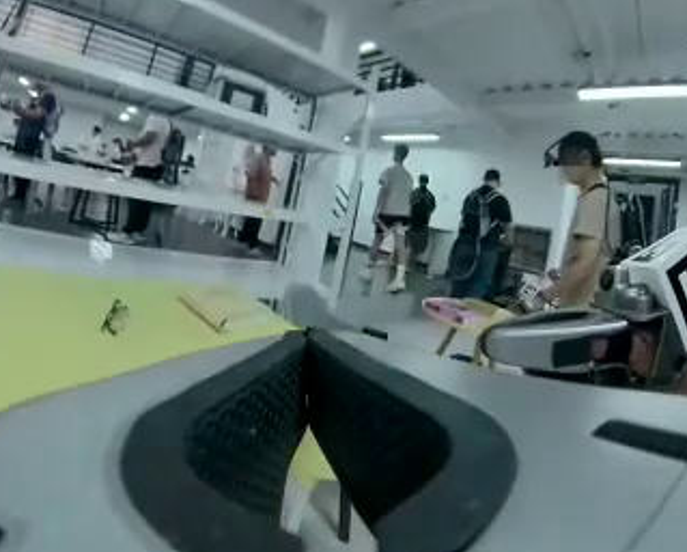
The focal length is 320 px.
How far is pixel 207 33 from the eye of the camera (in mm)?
1222

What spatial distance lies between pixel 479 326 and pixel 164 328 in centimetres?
123.8

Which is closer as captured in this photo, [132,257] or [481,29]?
[132,257]

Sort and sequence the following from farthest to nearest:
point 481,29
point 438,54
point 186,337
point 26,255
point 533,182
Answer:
point 533,182 → point 438,54 → point 481,29 → point 26,255 → point 186,337

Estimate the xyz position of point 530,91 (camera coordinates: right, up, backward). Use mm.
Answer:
(2277, 1969, -3184)

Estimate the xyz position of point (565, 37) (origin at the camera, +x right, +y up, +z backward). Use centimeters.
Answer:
(202.8, 185.4, -207.7)

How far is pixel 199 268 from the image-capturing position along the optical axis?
172.0 centimetres

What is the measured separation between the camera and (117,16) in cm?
104.8

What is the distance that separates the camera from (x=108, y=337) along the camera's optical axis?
57.1 cm

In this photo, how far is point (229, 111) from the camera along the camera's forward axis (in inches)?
47.92

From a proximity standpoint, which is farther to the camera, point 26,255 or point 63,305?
point 26,255

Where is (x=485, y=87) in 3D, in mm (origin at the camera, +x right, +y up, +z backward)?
(1843, 2187, -3453)

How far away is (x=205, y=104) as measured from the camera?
114.6 cm

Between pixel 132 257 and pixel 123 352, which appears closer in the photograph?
pixel 123 352

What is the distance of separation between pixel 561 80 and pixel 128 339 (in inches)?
165.35

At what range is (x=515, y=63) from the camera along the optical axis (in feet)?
8.94

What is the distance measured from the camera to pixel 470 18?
2.12 metres

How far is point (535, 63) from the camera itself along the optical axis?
263.9 cm

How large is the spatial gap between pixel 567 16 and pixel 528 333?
299.4cm

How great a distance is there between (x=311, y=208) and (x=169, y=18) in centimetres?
151.5

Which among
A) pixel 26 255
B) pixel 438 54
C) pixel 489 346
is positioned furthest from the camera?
pixel 438 54

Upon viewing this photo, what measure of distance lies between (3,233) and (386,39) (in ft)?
10.07

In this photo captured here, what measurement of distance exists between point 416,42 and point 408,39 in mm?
131
